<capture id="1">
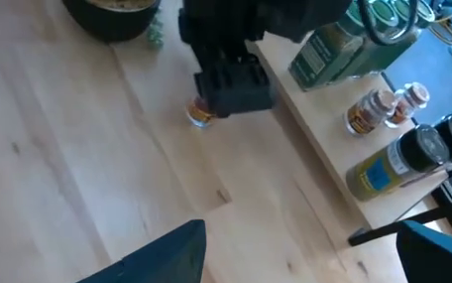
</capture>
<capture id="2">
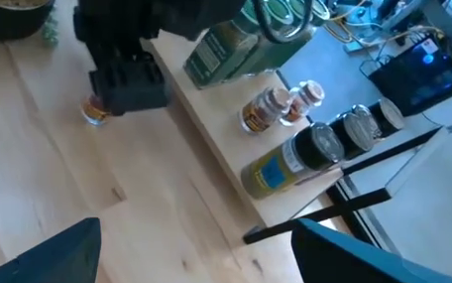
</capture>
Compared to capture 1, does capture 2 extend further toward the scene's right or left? Right.
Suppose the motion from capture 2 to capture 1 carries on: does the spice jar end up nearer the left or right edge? Right.
